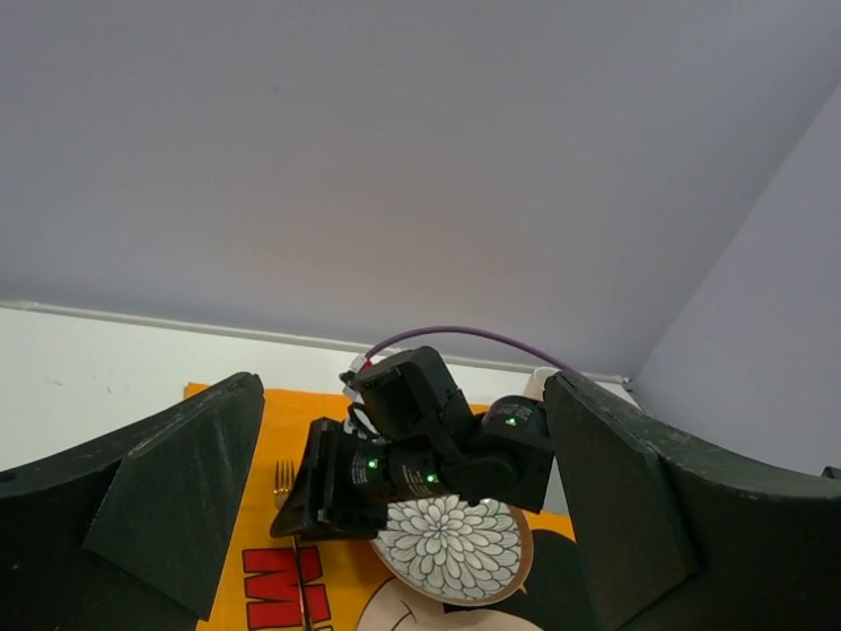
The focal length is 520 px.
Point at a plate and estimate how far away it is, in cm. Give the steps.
Position in the image: (465, 555)
Edges: (373, 542), (532, 558)
Size in pixels = sqrt((532 - 373)^2 + (558 - 542)^2) = 160 px
True size: about 18.1 cm
Distance = focal length * true size / size in pixels = 520 * 18.1 / 160 = 58.8 cm
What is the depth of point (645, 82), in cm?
73.1
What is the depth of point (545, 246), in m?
0.861
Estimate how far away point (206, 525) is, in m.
0.112
